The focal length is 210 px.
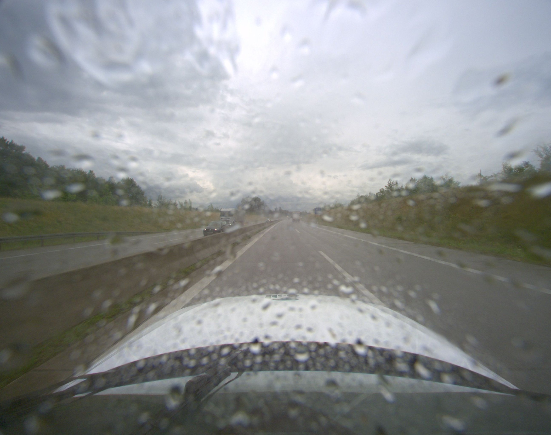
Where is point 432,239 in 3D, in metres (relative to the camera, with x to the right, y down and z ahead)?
(10.41, 1.57, 14.04)

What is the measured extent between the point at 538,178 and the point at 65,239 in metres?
36.9

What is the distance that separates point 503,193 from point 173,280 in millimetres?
21991

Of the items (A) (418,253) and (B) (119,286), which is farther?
(A) (418,253)

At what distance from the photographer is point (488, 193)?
16565 millimetres

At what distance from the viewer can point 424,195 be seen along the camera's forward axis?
991 inches

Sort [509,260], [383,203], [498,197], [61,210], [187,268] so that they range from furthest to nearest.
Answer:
[383,203] > [61,210] > [498,197] > [509,260] > [187,268]

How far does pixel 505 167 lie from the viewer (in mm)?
20722

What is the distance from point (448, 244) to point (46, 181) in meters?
73.6

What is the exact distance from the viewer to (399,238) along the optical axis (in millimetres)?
14173

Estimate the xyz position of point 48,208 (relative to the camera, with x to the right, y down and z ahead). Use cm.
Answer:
(-2312, -79, 2067)

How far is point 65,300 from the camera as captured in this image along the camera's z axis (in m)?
2.89

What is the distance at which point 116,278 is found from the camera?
3.81 m

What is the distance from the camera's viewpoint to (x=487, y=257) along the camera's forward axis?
771cm

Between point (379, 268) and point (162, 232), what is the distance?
26995mm

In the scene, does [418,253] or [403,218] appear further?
[403,218]

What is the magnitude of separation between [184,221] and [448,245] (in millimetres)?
42972

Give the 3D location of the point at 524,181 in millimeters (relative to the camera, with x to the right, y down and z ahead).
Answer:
(17555, -2453, 14785)

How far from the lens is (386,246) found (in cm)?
1071

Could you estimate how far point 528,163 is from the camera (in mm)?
17877

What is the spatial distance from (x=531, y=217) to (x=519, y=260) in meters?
6.83

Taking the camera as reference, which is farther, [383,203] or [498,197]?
[383,203]

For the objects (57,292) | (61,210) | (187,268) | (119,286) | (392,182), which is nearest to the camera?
(57,292)
